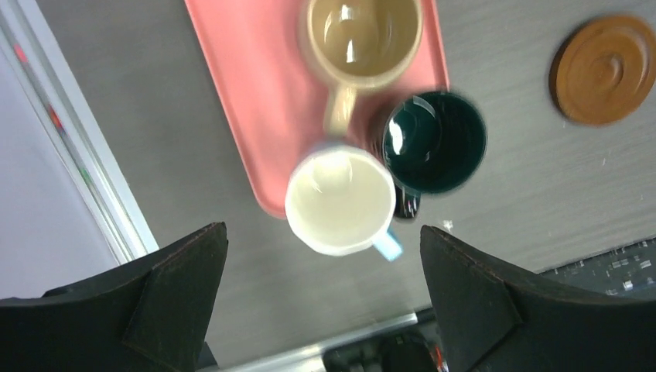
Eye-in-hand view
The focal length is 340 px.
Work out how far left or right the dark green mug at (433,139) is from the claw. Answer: Right: 11 centimeters
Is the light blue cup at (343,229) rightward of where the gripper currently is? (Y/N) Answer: Y
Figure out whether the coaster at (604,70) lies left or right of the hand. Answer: Right
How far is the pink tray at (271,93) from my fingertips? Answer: 23 centimeters
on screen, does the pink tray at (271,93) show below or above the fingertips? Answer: Above
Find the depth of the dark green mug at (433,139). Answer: 35 centimeters
